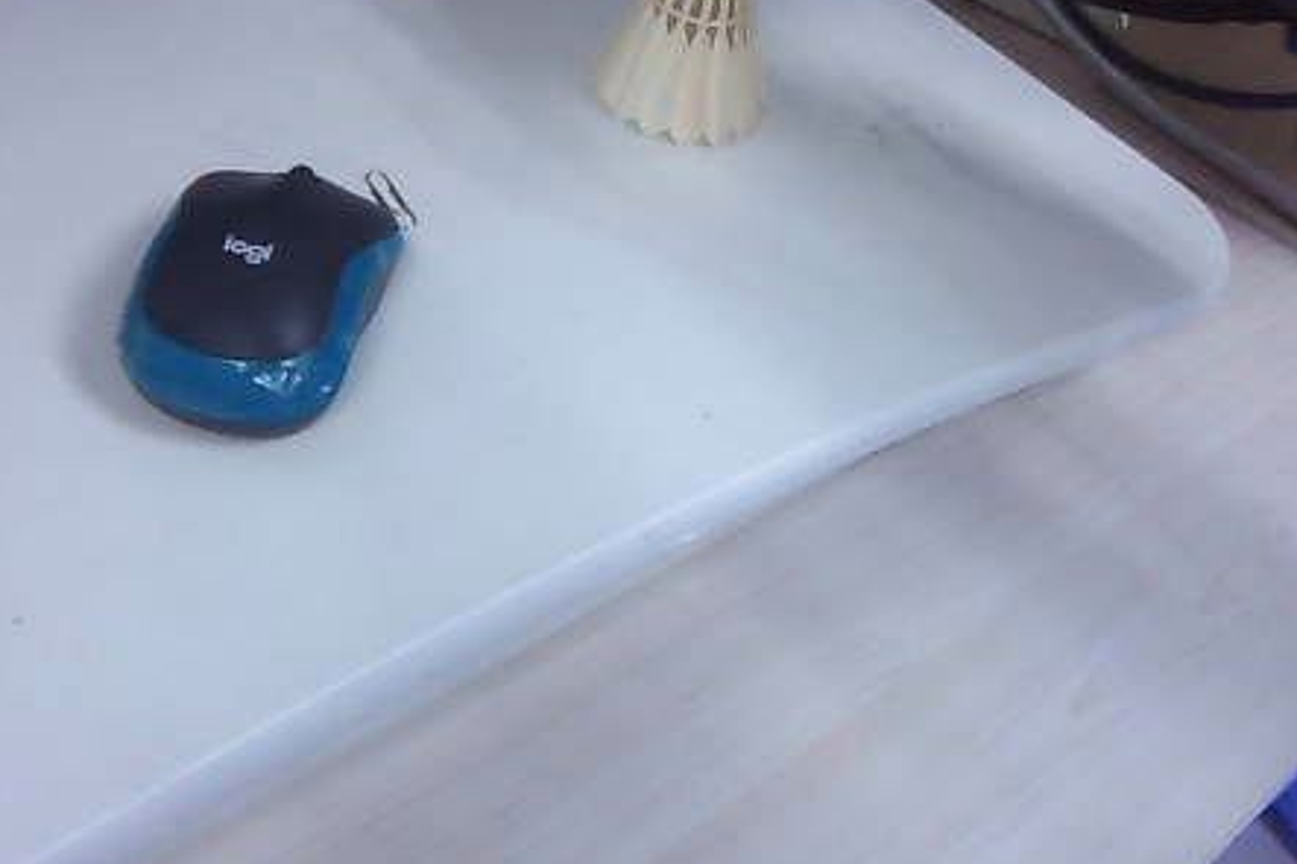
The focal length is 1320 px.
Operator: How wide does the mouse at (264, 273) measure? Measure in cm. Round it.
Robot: roughly 5 centimeters
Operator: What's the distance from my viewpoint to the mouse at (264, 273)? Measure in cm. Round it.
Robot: That's 32 centimeters.
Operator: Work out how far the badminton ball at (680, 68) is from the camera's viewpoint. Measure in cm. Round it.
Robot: I'd say 45 centimeters.
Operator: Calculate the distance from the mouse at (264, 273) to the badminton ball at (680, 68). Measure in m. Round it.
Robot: About 0.18 meters.
